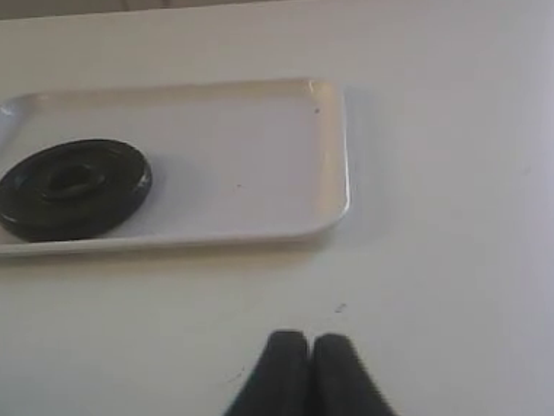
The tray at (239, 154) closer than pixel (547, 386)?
No
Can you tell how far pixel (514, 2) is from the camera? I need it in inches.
24.7 in
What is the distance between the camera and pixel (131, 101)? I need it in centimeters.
55.7 cm
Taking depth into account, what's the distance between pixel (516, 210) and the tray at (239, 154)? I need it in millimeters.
181 mm
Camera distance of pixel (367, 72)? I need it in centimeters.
55.5 cm
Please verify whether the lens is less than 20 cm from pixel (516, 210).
No
